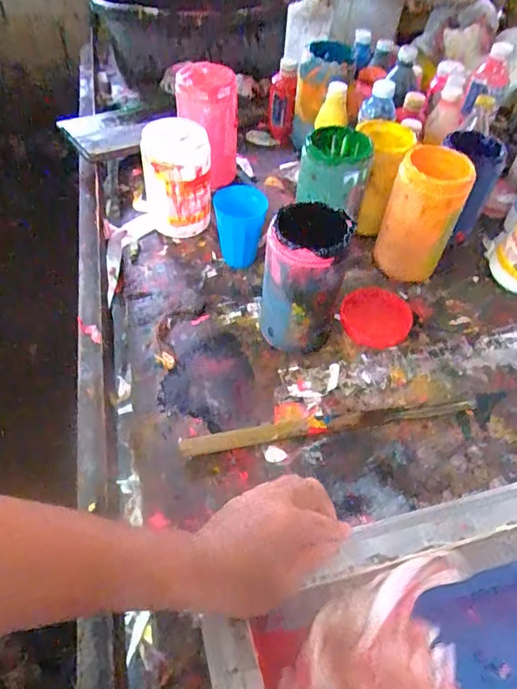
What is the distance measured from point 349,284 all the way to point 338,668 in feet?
1.671

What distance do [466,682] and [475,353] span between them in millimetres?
374

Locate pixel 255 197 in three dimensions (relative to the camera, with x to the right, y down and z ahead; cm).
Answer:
(-0.4, -20.3, 66.9)

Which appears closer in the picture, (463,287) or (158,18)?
(463,287)

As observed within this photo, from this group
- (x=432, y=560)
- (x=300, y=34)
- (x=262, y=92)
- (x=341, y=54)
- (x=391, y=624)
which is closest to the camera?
(x=391, y=624)

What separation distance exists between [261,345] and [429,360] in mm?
220

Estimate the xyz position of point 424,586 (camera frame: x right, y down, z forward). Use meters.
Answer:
(0.151, 0.220, 0.438)

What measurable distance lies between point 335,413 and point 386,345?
14.3 centimetres

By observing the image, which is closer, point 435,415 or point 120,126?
point 435,415

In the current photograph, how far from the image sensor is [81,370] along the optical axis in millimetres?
587

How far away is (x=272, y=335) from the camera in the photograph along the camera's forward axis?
2.004 feet

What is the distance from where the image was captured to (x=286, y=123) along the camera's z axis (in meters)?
0.980

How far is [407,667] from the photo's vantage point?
0.378 meters

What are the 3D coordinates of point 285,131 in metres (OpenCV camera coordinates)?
(0.056, -0.444, 1.003)

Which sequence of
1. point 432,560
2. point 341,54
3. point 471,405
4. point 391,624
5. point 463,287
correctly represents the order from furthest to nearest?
1. point 341,54
2. point 463,287
3. point 471,405
4. point 432,560
5. point 391,624

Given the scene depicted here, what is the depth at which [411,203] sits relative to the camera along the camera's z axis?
62.8cm

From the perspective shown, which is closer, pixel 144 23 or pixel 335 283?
pixel 335 283

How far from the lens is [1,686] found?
37.8cm

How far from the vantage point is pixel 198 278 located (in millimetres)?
699

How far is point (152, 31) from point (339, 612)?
1.280 metres

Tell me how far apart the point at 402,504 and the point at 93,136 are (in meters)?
0.810

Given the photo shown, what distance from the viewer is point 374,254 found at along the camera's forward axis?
2.391 ft

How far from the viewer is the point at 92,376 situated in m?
0.585
